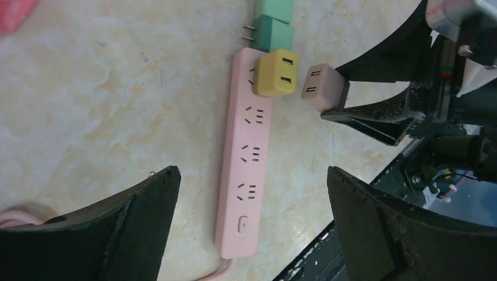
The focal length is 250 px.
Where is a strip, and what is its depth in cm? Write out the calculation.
Position in the image: (246, 158)
Opposite edges: (234, 258), (256, 49)
Size in pixels = sqrt((256 - 234)**2 + (258 - 49)**2) = 210 px
Actual size ~ 22.9 cm
Distance from the camera = focal length * actual size / size in pixels = 250 * 22.9 / 210 = 27.3 cm
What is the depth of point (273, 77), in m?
0.238
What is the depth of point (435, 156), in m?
0.451
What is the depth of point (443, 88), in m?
0.165
